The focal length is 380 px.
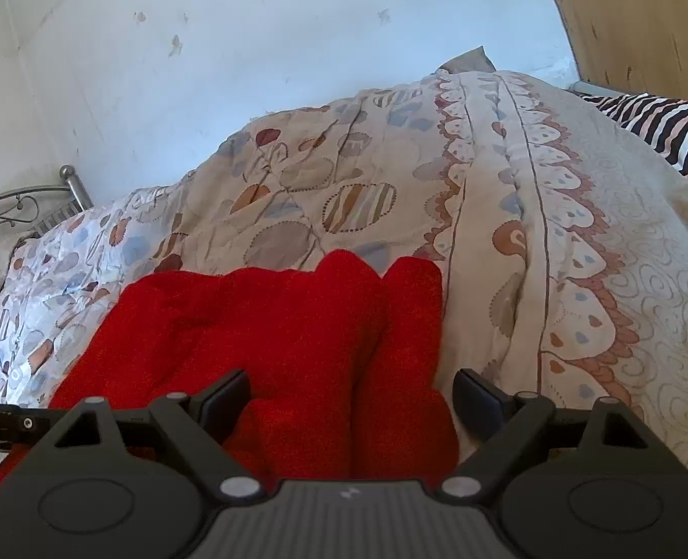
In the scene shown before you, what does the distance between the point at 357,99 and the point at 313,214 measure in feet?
1.11

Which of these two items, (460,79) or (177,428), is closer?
(177,428)

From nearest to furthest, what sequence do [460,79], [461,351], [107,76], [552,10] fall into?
[461,351] → [460,79] → [552,10] → [107,76]

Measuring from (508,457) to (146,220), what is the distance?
2.066 feet

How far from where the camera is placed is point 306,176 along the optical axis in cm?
45.9

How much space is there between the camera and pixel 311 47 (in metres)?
1.19

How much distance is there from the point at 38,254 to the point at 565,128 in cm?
115.4

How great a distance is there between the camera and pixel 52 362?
43.3 cm

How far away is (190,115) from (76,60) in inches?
31.79

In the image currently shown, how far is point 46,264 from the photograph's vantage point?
2.315 ft

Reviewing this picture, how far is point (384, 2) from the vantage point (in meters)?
1.05

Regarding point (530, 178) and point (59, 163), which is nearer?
point (530, 178)

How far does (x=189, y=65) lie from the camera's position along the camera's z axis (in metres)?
1.28

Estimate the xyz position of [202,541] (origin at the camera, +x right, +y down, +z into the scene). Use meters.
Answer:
(-0.021, 0.037, 0.042)

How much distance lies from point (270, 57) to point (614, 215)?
4.536 ft

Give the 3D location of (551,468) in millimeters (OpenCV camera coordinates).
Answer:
(38, 34, 54)

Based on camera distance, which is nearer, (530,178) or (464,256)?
(464,256)

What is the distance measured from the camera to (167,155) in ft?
4.99

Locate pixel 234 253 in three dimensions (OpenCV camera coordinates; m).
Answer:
(-0.114, -0.027, 0.382)

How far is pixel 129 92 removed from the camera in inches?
53.75

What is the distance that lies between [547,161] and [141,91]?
170.3 centimetres

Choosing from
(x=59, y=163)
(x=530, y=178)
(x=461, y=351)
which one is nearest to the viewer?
(x=461, y=351)

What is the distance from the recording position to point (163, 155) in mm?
1523
